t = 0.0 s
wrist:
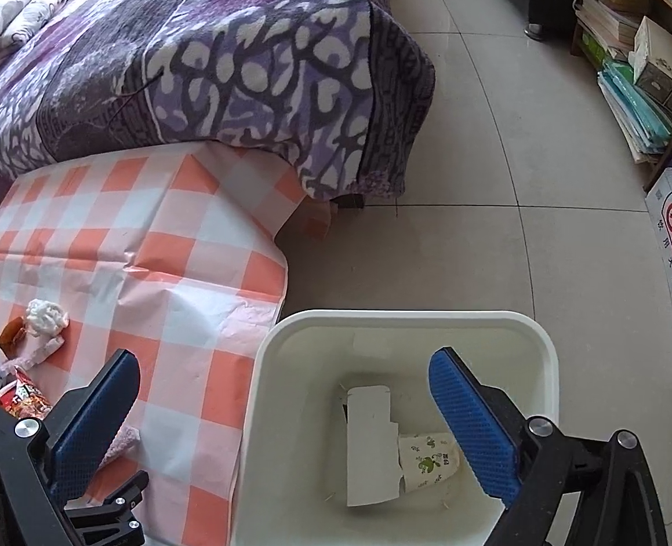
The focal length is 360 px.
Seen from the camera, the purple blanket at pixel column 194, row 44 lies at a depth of 33.0 cm.
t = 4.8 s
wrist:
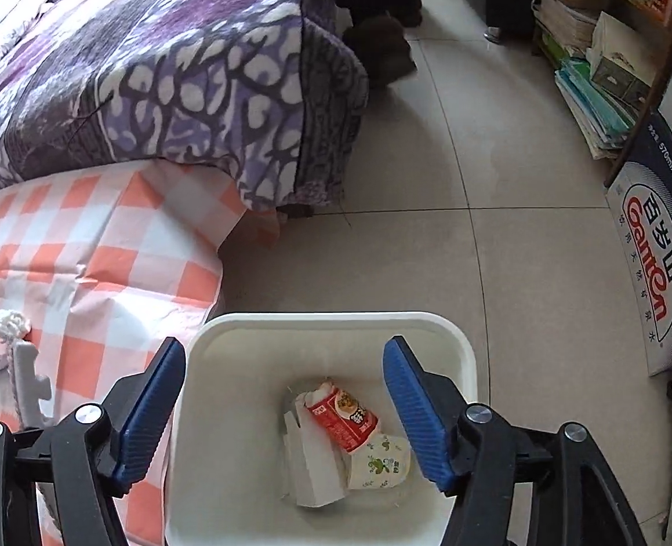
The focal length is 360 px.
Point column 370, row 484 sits 39.1 cm from the camera.
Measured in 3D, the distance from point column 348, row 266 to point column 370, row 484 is 33.4 cm.
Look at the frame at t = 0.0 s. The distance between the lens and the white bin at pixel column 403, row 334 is 26.4 cm.
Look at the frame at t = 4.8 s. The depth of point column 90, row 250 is 32.8 cm.
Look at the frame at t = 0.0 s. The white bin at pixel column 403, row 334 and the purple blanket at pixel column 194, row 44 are 38.1 cm apart.
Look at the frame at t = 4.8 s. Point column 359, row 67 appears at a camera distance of 38.8 cm.
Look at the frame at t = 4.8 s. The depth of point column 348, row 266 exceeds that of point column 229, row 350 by 28.3 cm.
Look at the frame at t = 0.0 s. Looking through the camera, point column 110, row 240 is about 32.3 cm away.
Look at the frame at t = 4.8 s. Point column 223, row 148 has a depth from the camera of 37.8 cm.
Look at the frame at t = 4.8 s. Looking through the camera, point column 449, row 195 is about 61.3 cm away.
